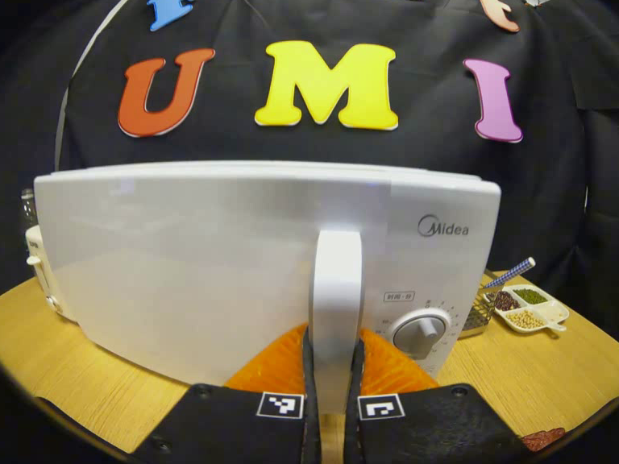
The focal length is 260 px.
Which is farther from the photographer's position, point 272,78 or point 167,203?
point 272,78

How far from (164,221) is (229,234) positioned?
0.04 m

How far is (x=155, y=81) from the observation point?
1.621 feet

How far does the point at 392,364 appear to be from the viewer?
0.321ft

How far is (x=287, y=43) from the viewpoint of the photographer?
48.8 centimetres

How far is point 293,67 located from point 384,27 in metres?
0.29

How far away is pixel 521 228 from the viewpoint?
1.706 feet

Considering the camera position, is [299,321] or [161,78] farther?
[161,78]

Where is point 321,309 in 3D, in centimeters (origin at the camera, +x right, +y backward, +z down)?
(0.4, -10.6, 3.8)

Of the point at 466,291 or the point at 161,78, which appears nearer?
the point at 466,291

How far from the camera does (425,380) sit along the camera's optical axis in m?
0.08

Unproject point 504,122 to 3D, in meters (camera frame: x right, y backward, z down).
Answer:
(0.493, -0.460, -0.317)

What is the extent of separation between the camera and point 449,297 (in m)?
0.13

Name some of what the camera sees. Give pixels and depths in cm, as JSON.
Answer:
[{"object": "microwave handle", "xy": [336, 304], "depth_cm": 10.5}]

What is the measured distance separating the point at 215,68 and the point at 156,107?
190mm

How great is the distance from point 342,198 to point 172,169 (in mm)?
94

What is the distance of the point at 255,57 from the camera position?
49.8cm

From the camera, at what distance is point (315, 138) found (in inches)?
21.04
